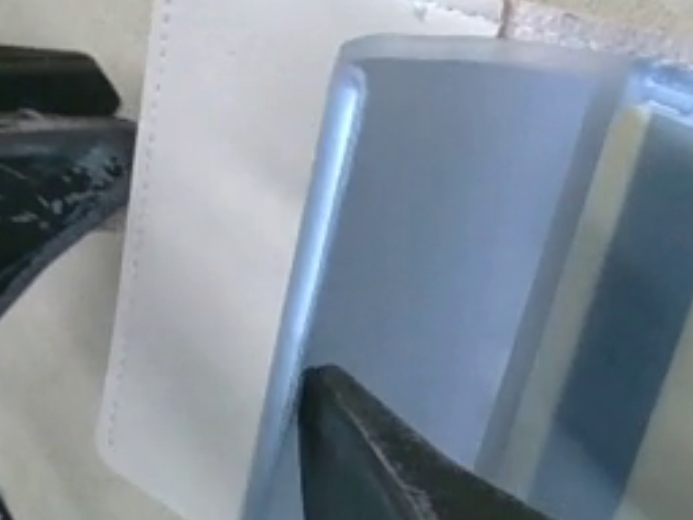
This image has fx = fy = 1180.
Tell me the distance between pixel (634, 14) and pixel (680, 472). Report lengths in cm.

6.1 centimeters

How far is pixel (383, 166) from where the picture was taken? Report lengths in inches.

5.3 inches

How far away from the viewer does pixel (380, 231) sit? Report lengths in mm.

139 millimeters

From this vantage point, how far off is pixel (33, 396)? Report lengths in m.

0.292 meters

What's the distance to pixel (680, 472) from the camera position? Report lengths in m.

0.165 meters

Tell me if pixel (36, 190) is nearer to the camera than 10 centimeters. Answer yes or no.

no

